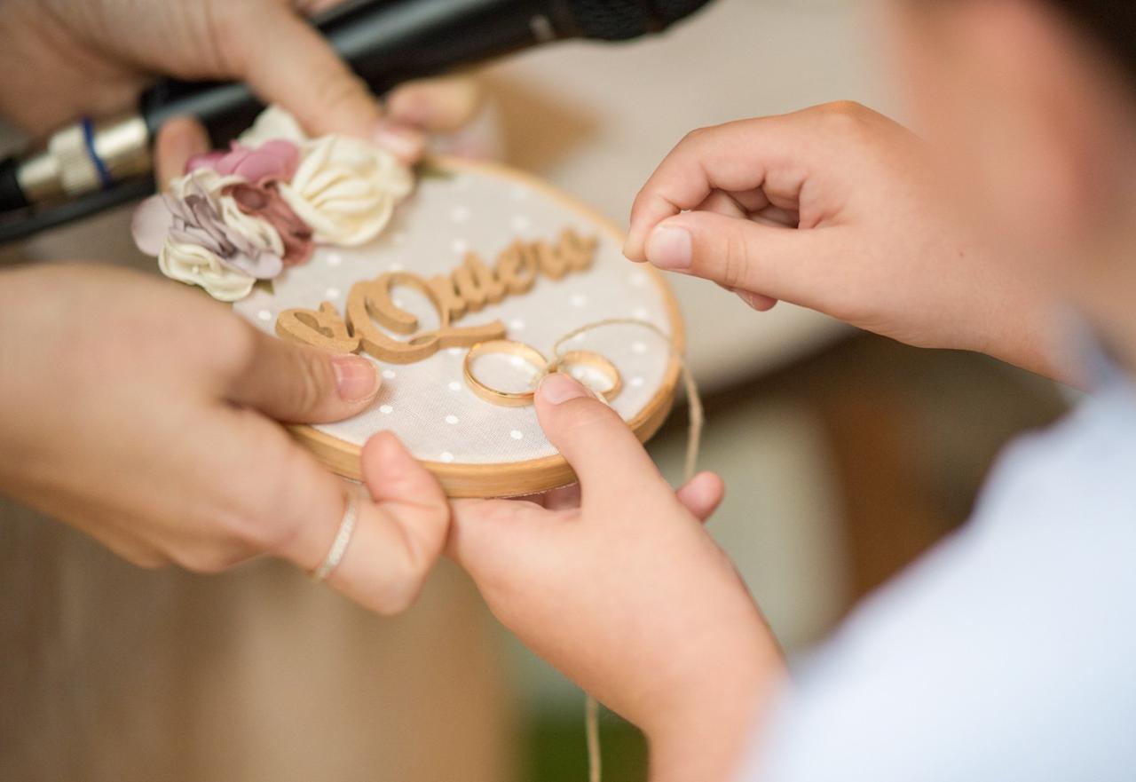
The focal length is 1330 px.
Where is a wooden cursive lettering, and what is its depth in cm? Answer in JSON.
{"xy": [442, 296], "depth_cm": 36.2}
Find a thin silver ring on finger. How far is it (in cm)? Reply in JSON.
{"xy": [339, 542], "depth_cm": 31.0}
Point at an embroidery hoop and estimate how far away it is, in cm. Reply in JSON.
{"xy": [530, 467], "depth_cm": 33.0}
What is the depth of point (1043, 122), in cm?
28.3
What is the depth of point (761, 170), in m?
0.35
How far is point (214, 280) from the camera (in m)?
0.34
